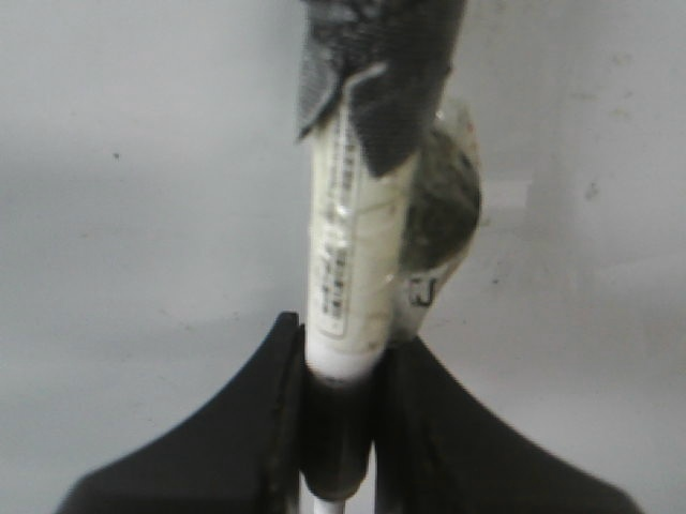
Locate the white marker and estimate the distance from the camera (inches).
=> <348, 269>, 3.3 inches
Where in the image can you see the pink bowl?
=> No pink bowl in view.
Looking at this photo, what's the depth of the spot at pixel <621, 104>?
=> 4.4 inches.
